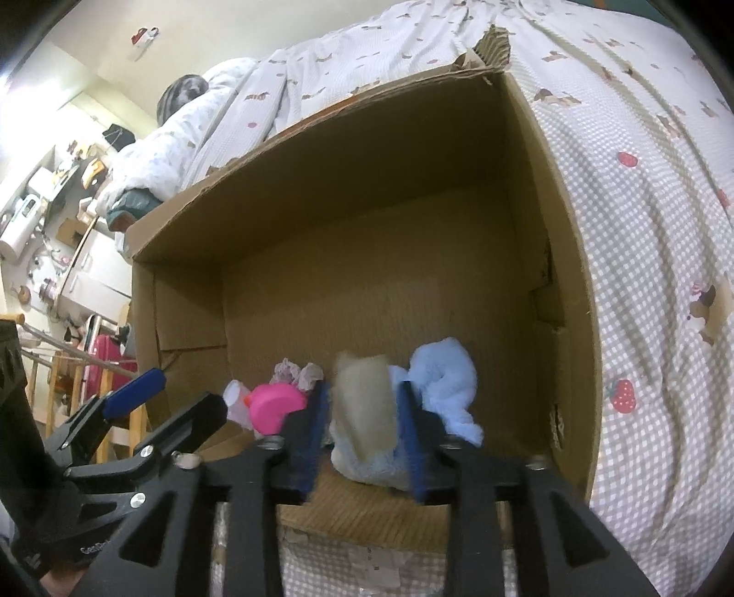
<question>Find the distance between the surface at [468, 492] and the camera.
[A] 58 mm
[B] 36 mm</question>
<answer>[A] 58 mm</answer>
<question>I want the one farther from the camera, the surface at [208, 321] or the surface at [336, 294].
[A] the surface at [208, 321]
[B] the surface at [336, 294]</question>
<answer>[A] the surface at [208, 321]</answer>
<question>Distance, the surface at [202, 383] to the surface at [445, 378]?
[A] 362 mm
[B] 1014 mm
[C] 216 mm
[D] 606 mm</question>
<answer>[C] 216 mm</answer>
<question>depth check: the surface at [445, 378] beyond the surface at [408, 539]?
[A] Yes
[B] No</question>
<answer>[A] Yes</answer>
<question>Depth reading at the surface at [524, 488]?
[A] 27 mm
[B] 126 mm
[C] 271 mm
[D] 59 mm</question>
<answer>[D] 59 mm</answer>
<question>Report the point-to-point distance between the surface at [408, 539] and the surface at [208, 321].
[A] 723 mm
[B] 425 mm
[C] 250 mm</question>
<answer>[C] 250 mm</answer>
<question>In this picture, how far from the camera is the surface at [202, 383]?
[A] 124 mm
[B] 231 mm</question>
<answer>[B] 231 mm</answer>
